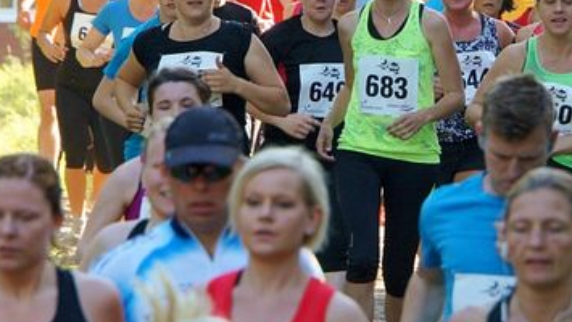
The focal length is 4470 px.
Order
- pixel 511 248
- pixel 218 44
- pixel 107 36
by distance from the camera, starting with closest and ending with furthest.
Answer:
1. pixel 511 248
2. pixel 218 44
3. pixel 107 36

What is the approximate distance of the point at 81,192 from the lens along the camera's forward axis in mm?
30814

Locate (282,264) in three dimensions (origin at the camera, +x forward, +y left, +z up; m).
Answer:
(11.73, 0.01, -0.27)

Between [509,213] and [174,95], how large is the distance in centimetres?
530

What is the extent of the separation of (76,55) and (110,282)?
17521 mm

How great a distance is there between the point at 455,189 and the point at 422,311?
429 millimetres

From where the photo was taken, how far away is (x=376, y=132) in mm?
22105

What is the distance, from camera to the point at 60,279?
11904mm

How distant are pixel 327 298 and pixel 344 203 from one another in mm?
10477

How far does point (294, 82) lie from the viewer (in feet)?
77.9

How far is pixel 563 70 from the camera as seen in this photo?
2082 cm

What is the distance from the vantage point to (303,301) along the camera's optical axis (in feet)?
38.1

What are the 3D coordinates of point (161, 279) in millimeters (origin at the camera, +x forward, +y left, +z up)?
(11061, 306, -292)

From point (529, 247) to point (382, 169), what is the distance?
427 inches

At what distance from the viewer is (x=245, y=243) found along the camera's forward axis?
11782 millimetres

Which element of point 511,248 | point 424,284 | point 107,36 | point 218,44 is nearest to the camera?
point 511,248

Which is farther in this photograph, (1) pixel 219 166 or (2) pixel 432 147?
(2) pixel 432 147

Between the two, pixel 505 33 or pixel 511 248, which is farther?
pixel 505 33

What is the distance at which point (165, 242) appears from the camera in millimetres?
12984

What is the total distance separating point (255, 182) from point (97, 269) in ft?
4.17

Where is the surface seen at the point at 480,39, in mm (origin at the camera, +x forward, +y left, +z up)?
(24461, -1066, 666)

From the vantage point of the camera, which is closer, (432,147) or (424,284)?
(424,284)

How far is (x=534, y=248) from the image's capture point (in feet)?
36.7
